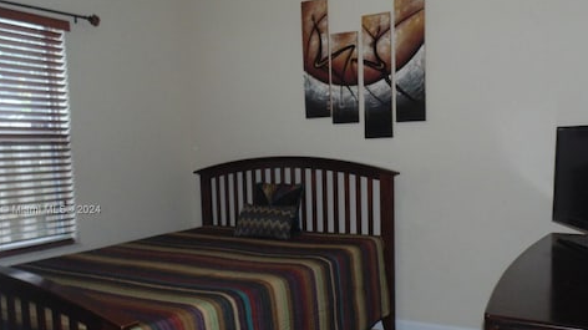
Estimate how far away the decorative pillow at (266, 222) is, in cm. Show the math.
Edge pixels: (236, 219), (296, 223)
Actual span ≈ 36.7 cm
Span in pixels = sqrt((296 - 236)^2 + (223 - 219)^2) = 60 px
Focal length ≈ 530 px
Distance from the camera = focal length * actual span / span in pixels = 530 * 36.7 / 60 = 324.2 cm
